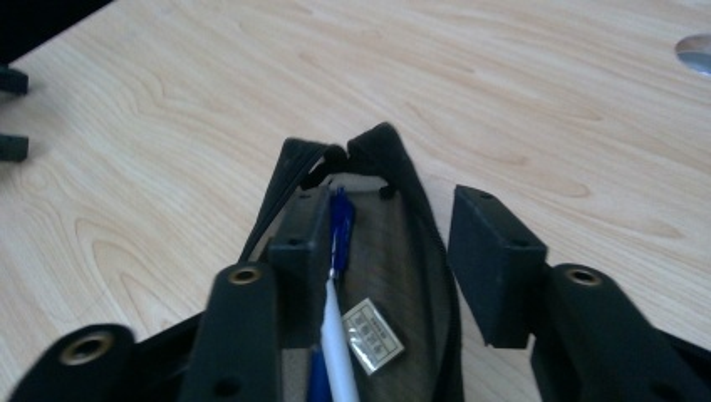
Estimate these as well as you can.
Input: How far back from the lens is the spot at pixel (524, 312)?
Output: 7.8 cm
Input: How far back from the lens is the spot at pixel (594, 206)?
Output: 22.1 cm
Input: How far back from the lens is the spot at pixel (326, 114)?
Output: 28.9 cm
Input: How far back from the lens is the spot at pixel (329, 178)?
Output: 23.6 cm
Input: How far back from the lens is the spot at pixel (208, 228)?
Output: 24.8 cm
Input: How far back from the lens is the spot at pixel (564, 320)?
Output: 6.2 cm
